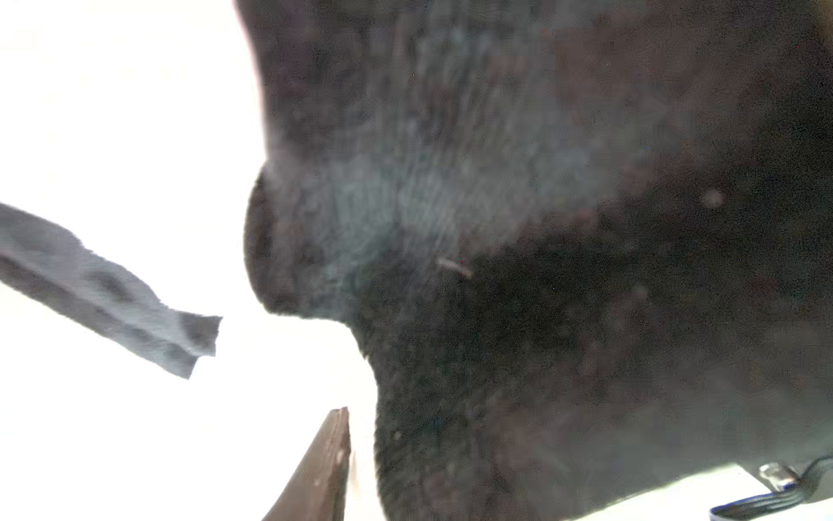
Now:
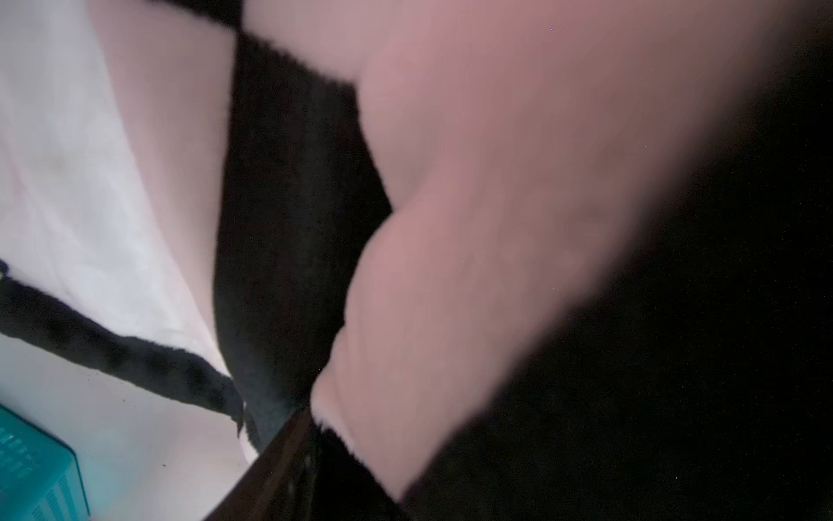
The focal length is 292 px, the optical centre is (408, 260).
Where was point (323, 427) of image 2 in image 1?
moved
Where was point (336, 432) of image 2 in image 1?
moved
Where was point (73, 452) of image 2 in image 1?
out of view
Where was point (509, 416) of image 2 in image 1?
moved
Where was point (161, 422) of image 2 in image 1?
out of view
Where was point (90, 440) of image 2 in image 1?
out of view
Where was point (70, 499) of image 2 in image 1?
out of view
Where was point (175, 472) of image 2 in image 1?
out of view
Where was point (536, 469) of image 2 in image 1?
moved
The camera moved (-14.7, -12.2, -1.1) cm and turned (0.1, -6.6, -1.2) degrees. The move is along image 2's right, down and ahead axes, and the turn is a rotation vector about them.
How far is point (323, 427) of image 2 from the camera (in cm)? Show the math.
Same point in image 1: it moved, so can't triangulate
Depth: about 8.3 cm
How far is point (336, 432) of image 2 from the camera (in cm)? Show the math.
Same point in image 1: it moved, so can't triangulate
Depth: about 8.0 cm
